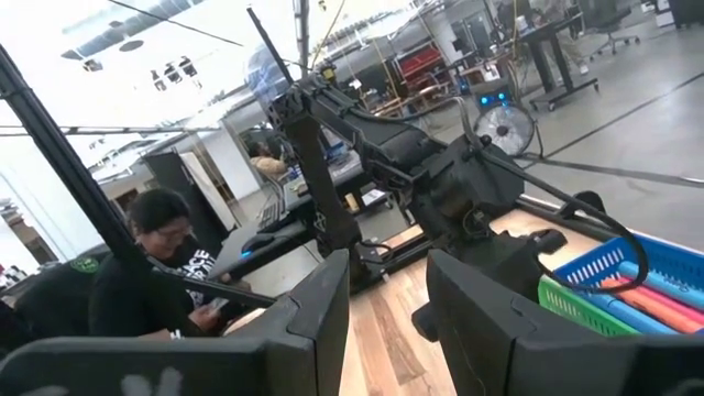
Find the depth of the spot at pixel (305,34). Use m. Use a full sentence. Relative to the camera, the spot at pixel (305,34) sits at a depth of 4.10 metres.
The spot at pixel (528,305) or the spot at pixel (345,64): which one is farther away from the camera? Use a full sentence. Seen from the camera, of the spot at pixel (528,305) and the spot at pixel (345,64) the further one is the spot at pixel (345,64).
distance from the spot at pixel (387,315) to the spot at pixel (457,44), in m? Use a full sentence. The estimated distance from the spot at pixel (457,44) to the spot at pixel (387,315) is 4.41 metres.
Please tell me the depth of the spot at pixel (457,44) as seen from the camera. Use m. Use a full sentence. The spot at pixel (457,44) sits 4.31 metres from the camera.
Estimate the camera's range to the spot at pixel (20,263). Use m. Use a full sentence. From the lens, the spot at pixel (20,263) is about 3.70 metres away.
